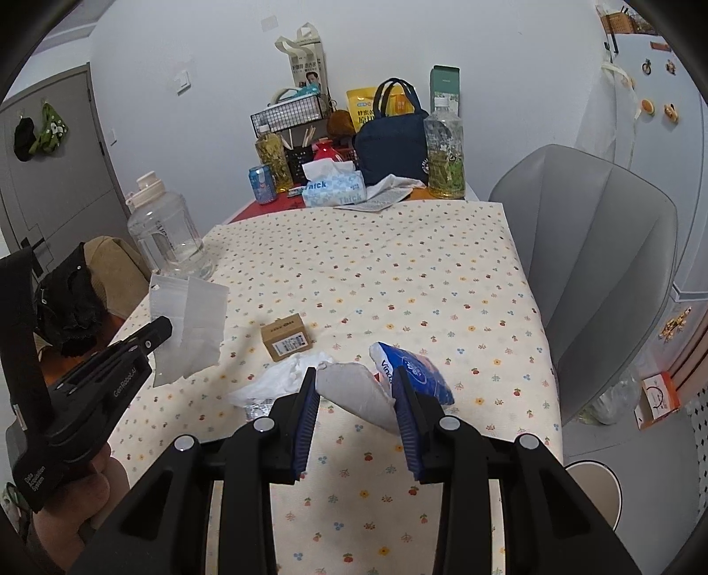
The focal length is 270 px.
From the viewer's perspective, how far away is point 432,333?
0.277 metres

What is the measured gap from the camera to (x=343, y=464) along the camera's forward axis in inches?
7.49

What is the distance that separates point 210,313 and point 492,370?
0.269m

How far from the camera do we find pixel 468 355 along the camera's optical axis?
0.249 metres

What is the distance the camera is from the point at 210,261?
0.463 meters

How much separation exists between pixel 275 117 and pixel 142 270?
2.091ft

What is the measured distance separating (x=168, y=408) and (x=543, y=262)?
0.734 m

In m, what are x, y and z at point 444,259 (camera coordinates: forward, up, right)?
(0.375, 0.063, 0.130)

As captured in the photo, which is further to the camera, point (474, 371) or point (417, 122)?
point (417, 122)

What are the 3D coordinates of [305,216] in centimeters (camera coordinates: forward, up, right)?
(56.8, 19.0, -10.6)

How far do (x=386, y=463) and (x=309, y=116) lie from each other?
920 millimetres

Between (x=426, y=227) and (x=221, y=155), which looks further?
(x=221, y=155)

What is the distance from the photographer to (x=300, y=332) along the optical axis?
0.273 m

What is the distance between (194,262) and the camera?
42.0 cm

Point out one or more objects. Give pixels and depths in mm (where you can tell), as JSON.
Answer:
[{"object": "small brown cardboard box", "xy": [285, 338], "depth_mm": 269}, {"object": "foil blister pack", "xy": [259, 406]}, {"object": "white bin", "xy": [593, 491]}, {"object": "grey chair", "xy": [593, 261]}, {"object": "flowered tablecloth", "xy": [376, 274], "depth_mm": 370}, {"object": "blue tissue pack", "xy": [413, 371]}]

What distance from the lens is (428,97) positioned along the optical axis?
707 millimetres

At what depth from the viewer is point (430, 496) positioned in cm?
15.8

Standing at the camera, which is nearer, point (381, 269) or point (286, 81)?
point (381, 269)
